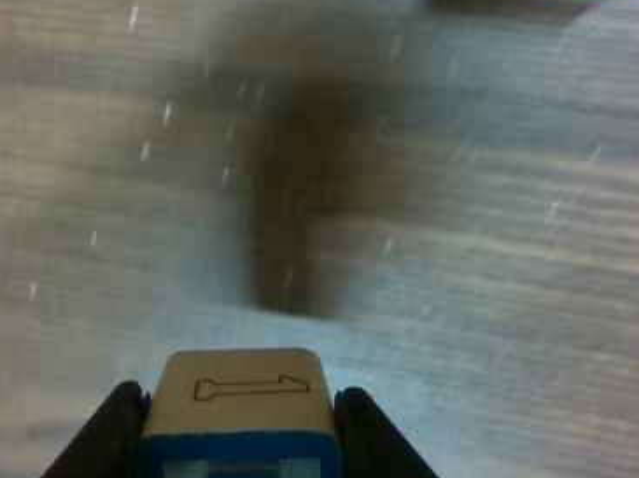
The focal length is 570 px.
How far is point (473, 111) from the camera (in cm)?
12.3
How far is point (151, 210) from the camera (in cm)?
14.1
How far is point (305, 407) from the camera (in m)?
0.08
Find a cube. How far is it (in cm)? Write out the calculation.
Pixel: (238, 440)
Endpoints: (142, 436), (337, 436)
Size in pixels = 337 − 142 = 195 px
True size ≈ 2.5 cm
Depth = focal length × true size / size in pixels = 570 × 2.5 / 195 = 7.3 cm
